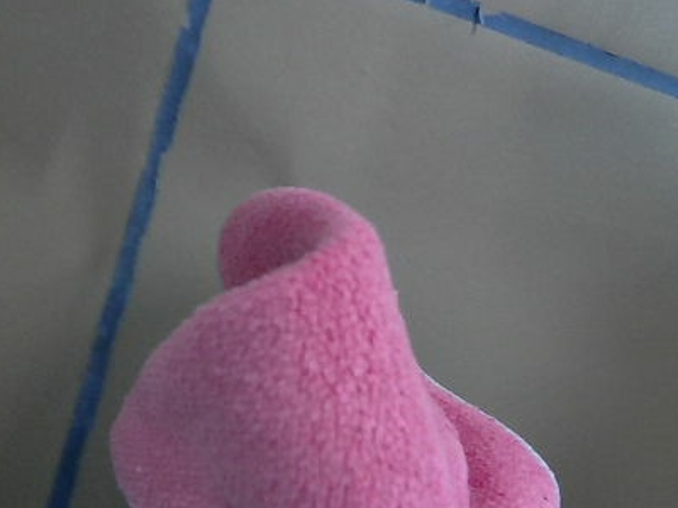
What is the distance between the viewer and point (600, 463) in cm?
44.8

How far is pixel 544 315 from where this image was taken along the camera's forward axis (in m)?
0.416

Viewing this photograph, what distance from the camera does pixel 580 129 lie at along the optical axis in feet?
1.312

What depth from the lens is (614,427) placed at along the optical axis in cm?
44.6

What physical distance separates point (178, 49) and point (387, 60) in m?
0.094

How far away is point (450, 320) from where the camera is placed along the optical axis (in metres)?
0.400

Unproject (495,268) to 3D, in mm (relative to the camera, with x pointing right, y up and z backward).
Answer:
(80, -7, -402)

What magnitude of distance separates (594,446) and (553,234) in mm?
127

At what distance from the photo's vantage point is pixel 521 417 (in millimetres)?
425

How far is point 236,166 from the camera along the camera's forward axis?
350 mm

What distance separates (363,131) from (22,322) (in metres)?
0.172

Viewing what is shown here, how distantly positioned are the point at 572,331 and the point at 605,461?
8.4cm

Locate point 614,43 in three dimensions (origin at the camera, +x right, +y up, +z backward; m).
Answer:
(0.138, 0.106, -0.396)

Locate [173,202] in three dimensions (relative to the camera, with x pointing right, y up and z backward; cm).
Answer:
(-7.2, 2.3, -34.5)

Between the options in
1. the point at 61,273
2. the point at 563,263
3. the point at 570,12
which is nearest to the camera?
the point at 61,273

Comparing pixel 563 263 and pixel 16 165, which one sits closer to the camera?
pixel 16 165

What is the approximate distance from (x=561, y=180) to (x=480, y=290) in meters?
0.070

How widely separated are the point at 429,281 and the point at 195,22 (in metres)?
0.165

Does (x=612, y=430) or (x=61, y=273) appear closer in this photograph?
(x=61, y=273)

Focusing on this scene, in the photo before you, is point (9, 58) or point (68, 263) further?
point (68, 263)

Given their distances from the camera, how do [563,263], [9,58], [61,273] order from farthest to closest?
[563,263]
[61,273]
[9,58]

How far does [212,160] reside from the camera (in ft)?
1.135

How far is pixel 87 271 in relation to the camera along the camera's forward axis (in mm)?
339
